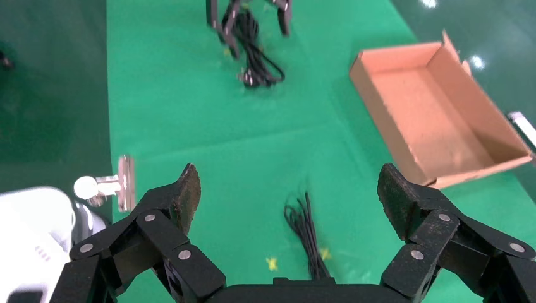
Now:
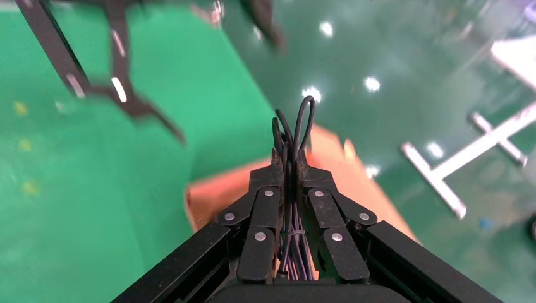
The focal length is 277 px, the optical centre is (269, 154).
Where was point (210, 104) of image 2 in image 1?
[369, 17]
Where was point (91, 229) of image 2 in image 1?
[303, 75]
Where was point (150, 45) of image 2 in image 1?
out of view
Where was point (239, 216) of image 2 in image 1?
on the gripper
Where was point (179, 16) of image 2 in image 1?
out of view
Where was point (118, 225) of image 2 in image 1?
[318, 76]
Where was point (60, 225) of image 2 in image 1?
[287, 68]
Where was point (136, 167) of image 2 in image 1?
[324, 47]
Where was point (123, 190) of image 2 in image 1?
[318, 58]
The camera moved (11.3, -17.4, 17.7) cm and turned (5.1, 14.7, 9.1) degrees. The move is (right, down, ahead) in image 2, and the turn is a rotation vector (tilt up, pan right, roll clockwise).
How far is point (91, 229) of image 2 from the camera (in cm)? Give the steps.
In image 1: (303, 75)
Lens distortion: small
Without the rotation = (303, 75) rotated by (-5.1, -14.7, -9.1) degrees = (221, 102)
Shift in x = 221 − 91 = 130 px
Pixels from centre = 221 − 269 = -48 px
Depth = (focal length × move right − pixels from centre × move ahead) / shift = (277 × 11.3 − (-48) × 17.7) / 130 = (3130.1 − (-849.6)) / 130 = 3979.7 / 130 = 30.6 cm
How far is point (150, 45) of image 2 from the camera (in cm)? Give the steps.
In image 1: out of view, so can't triangulate
Depth by eye ≈ 51.2 cm
